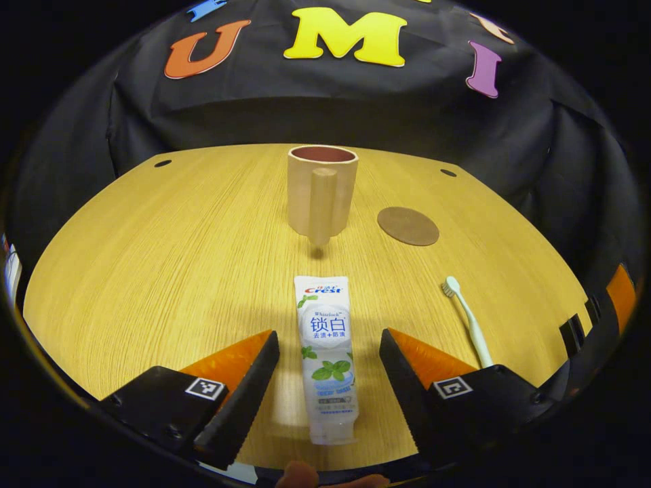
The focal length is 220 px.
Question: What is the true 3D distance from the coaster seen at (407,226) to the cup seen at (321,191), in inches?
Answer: 5.9

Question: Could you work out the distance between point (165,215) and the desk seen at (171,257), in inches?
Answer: 4.2

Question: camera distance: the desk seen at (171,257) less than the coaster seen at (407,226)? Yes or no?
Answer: yes

